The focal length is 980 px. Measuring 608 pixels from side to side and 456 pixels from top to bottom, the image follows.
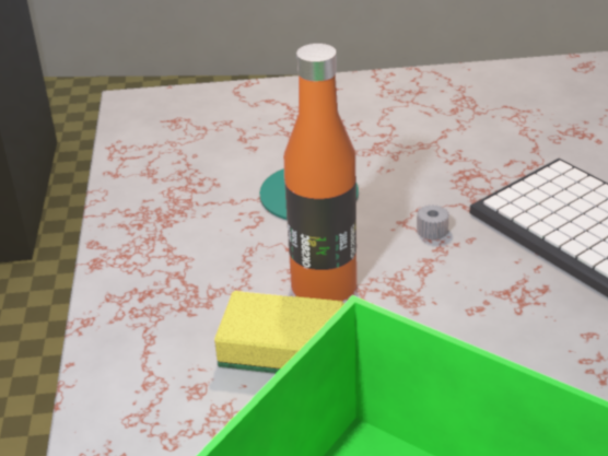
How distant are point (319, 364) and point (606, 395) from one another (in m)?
0.25

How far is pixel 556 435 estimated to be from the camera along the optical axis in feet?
2.08

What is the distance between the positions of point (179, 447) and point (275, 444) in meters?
0.12

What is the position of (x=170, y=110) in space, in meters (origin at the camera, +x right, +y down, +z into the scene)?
(-0.159, -0.139, 1.153)

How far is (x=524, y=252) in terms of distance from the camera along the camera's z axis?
914 millimetres

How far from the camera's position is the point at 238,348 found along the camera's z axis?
786mm

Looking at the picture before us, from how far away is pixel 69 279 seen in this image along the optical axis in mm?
2355

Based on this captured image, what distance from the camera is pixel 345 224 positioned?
32.24 inches

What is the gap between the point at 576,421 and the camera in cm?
61.8

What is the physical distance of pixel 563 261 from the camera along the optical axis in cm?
88.2

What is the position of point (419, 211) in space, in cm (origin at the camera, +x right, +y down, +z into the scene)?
(11.0, -1.6, 93.6)

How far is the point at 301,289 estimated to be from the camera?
0.86m
